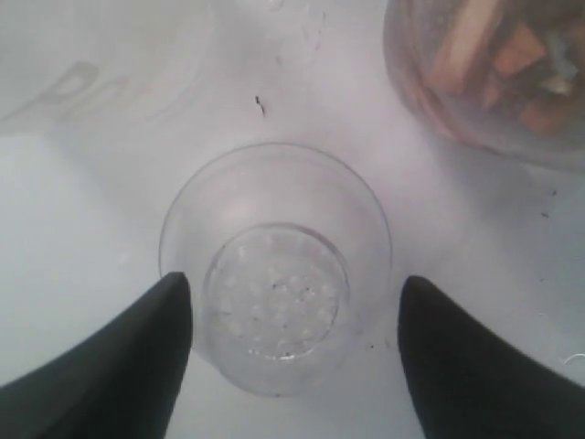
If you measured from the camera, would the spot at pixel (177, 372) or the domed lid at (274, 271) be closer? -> the spot at pixel (177, 372)
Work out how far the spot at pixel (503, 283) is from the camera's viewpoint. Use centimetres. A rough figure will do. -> around 19 cm
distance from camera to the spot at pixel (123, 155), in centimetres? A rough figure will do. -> around 18 cm
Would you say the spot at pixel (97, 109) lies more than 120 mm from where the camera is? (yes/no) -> yes
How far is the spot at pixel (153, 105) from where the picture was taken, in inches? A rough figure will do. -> around 7 in
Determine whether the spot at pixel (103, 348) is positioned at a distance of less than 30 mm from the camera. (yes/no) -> no
